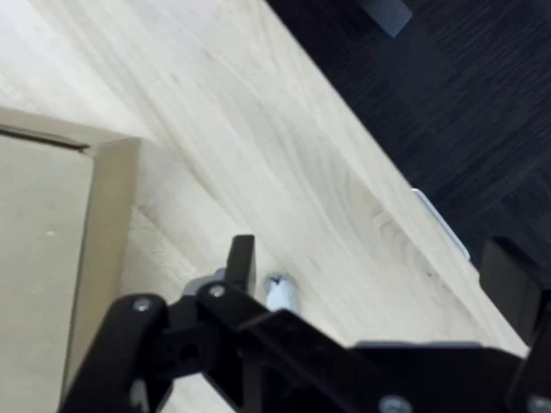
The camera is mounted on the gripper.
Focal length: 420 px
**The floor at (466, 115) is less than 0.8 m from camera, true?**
No.

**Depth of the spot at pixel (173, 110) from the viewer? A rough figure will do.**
0.27 m.

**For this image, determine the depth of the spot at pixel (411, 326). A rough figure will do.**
0.31 m.

